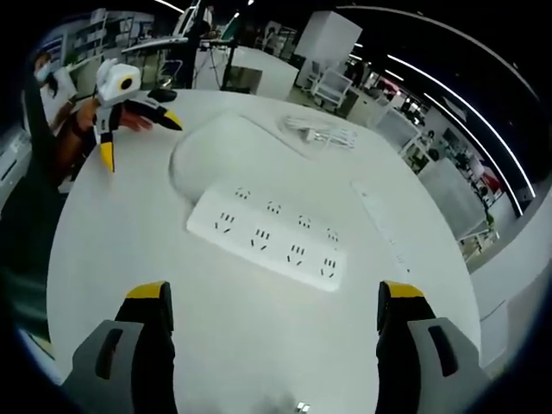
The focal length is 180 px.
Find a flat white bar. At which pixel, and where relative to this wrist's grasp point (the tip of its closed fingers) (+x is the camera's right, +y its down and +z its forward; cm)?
(384, 226), offset (22.8, -1.3, 22.1)

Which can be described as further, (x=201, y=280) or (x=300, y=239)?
(x=300, y=239)

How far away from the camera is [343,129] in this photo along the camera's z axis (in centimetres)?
48.3

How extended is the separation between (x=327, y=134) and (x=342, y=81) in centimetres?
255.1

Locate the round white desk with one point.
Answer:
(112, 250)

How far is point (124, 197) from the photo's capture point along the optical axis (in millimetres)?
199

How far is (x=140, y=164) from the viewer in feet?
0.800

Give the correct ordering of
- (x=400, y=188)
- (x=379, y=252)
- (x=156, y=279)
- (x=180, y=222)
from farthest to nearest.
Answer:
(x=400, y=188) → (x=379, y=252) → (x=180, y=222) → (x=156, y=279)

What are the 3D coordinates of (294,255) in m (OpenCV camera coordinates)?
(0.023, 0.058, 0.211)

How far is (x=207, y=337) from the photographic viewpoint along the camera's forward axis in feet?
0.466

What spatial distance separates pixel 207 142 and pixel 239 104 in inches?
9.99

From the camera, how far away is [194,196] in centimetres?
24.5

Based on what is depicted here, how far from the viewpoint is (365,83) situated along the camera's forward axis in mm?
3405

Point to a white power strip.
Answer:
(267, 241)

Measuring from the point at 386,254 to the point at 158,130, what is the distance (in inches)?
21.11

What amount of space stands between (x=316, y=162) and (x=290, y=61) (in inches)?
161.01

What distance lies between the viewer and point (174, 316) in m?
0.143

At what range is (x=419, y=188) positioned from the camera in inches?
24.55

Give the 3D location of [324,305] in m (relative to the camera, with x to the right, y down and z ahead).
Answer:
(0.064, 0.127, 0.205)

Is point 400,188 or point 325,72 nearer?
point 400,188
